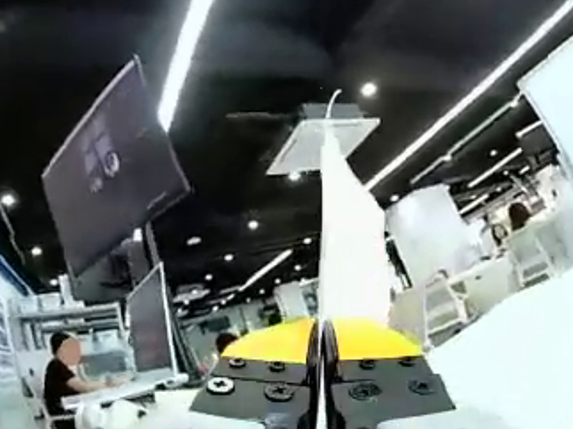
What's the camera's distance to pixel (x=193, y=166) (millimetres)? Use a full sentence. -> The distance between the lens and pixel (x=193, y=166) is 3881 millimetres.
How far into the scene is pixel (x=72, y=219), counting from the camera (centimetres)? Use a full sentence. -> The range from the camera to pixel (x=72, y=219) is 98.6 centimetres.
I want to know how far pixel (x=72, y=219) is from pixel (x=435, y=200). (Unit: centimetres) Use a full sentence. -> Taking depth into account, pixel (x=72, y=219) and pixel (x=435, y=200) are 554.0 centimetres apart.
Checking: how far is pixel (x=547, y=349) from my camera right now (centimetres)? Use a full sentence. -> Seen from the camera, pixel (x=547, y=349) lies at a depth of 40.0 centimetres.
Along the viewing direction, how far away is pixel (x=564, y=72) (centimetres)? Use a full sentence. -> From the lens, pixel (x=564, y=72) is about 88.8 centimetres away.
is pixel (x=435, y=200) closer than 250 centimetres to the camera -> nope
